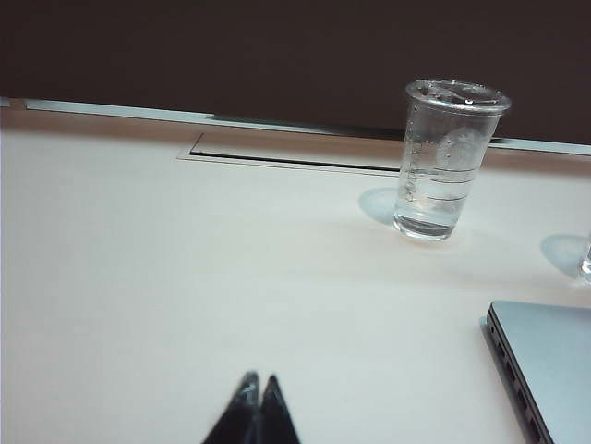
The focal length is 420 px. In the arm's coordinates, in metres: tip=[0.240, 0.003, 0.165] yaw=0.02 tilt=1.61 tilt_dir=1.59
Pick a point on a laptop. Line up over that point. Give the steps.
Laptop: at (542, 341)
Going straight down, the gripper lands: below the image
Gap right in the image: about 0.187 m
Gap up in the image: about 0.165 m
Image right, in the arm's axes = (cos(yaw), sin(yaw)) = (cos(0.02), sin(0.02)) = (1.000, 0.020)
Image up, in the arm's axes = (-sin(yaw), cos(yaw)) = (-0.020, 1.000)
Move = gap right * image right + gap up * image up = 0.187 * (1.000, 0.020) + 0.165 * (-0.020, 1.000) = (0.184, 0.169) m
New position = tip + move = (0.240, 0.003) + (0.184, 0.169) = (0.424, 0.172) m
Length of the move = sqrt(0.184^2 + 0.169^2) = 0.250 m
Lined up already (within 0.02 m)? 0.250 >= 0.02, so no
